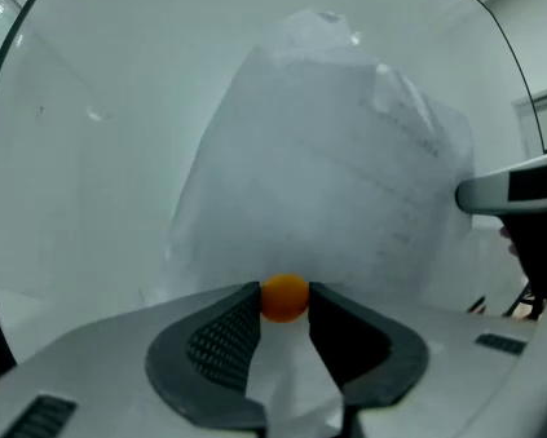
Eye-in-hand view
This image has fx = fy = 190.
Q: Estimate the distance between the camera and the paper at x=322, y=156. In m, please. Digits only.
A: 0.118
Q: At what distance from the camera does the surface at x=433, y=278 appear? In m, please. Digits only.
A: 0.148
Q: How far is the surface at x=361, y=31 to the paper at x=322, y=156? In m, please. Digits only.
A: 0.138
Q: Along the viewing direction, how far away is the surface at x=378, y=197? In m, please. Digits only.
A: 0.128
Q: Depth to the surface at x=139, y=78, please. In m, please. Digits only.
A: 0.095
